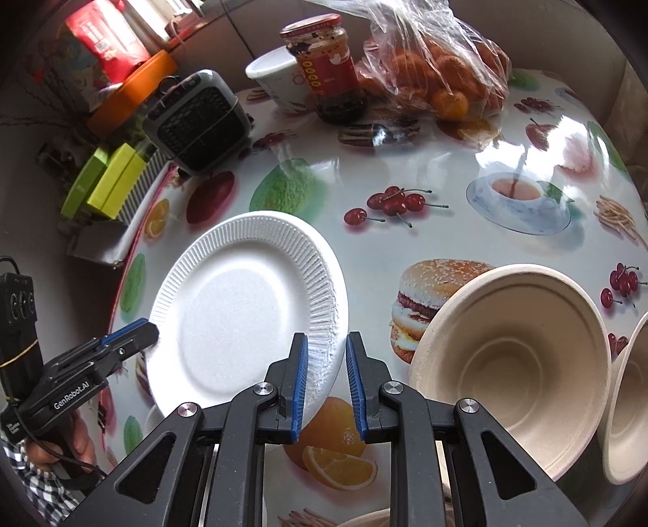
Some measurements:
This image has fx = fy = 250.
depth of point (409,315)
6.5in
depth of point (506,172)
6.8in
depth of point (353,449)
5.6in
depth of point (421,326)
6.3in
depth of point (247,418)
2.4in
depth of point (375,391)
3.0in
